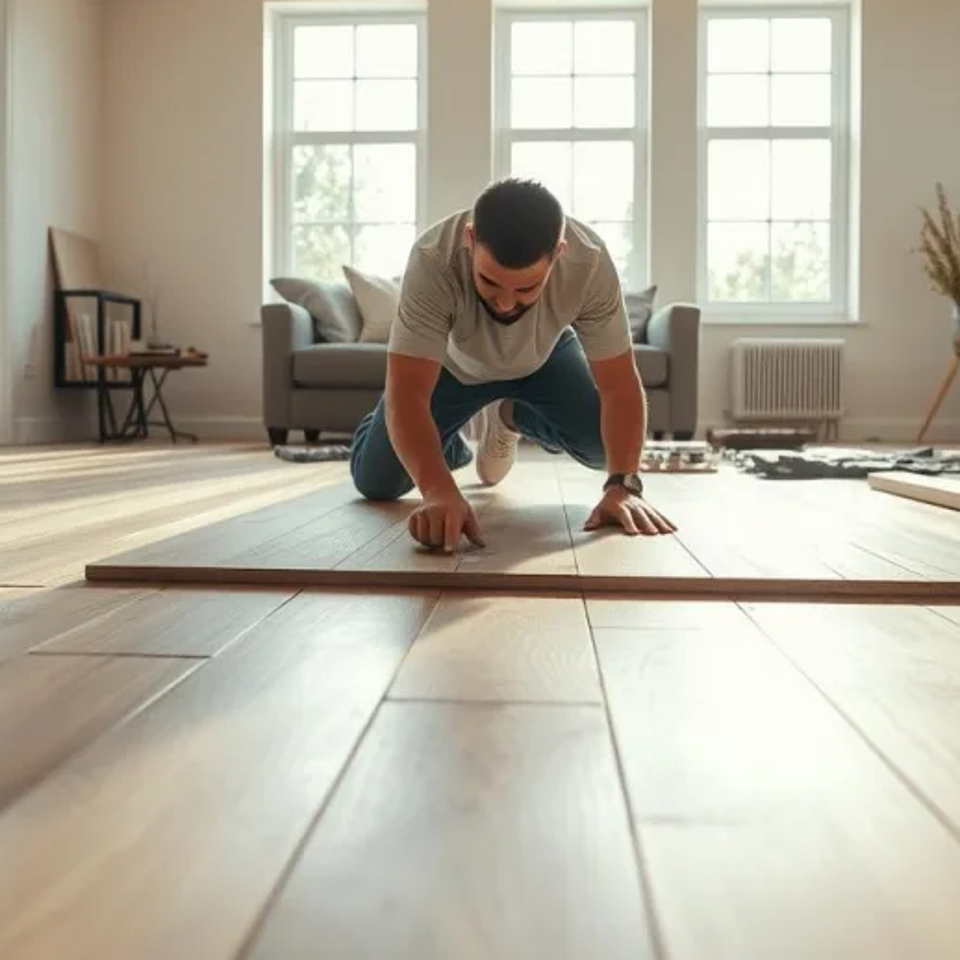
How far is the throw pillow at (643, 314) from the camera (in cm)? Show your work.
Endpoints: (648, 285), (638, 343)
Actual size ≈ 33.0 cm
Apparent size = √((648 - 638)² + (343 - 285)²) = 59 px
Focal length ≈ 1130 px
Distance = focal length · actual size / apparent size = 1130 · 33.0 / 59 = 632.0 cm
